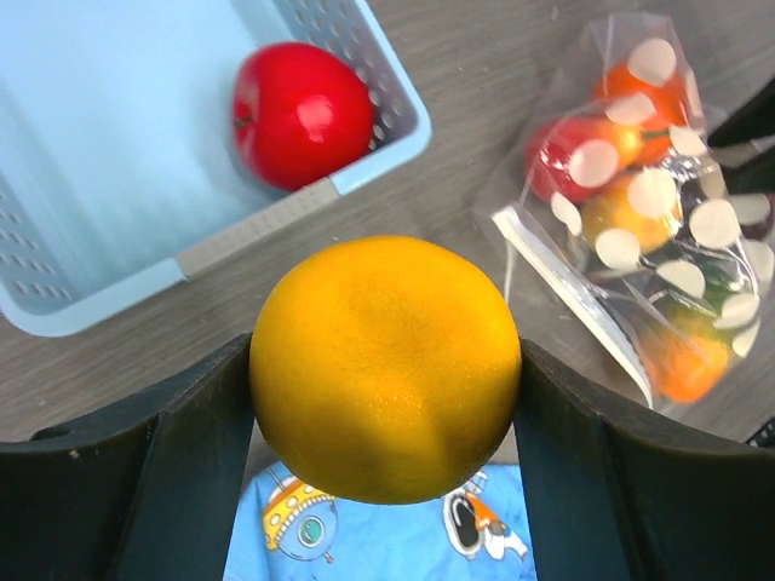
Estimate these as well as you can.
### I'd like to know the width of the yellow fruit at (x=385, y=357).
A grasp on the yellow fruit at (x=385, y=357) requires a jaw opening of about 0.07 m.

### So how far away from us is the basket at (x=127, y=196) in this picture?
From the viewpoint of this photo, the basket at (x=127, y=196) is 0.27 m away.

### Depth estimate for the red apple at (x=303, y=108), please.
From the look of it, the red apple at (x=303, y=108) is 0.24 m from the camera.

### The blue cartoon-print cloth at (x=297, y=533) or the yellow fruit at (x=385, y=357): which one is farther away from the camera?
Ranking the blue cartoon-print cloth at (x=297, y=533) and the yellow fruit at (x=385, y=357) by depth, the farther comes out as the blue cartoon-print cloth.

